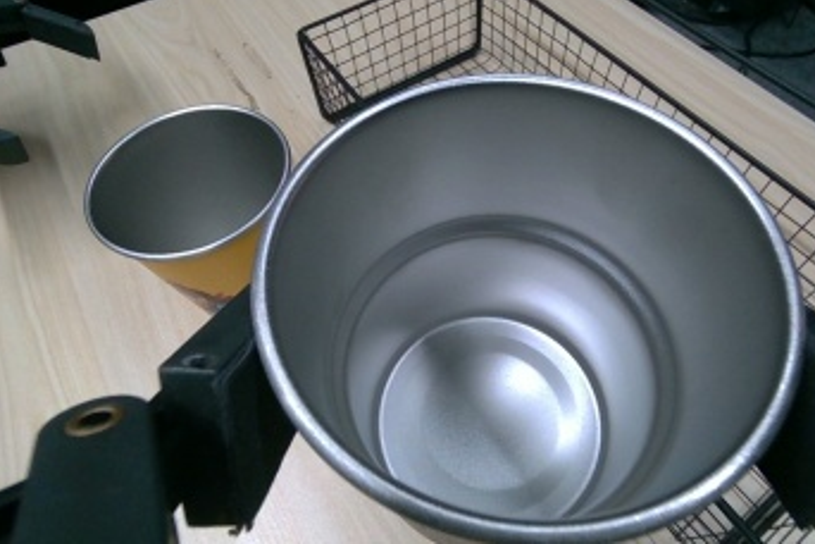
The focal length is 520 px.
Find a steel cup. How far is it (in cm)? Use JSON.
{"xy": [523, 318], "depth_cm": 12.5}
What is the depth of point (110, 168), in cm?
22.7
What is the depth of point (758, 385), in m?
0.07
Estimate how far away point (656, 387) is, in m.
0.10
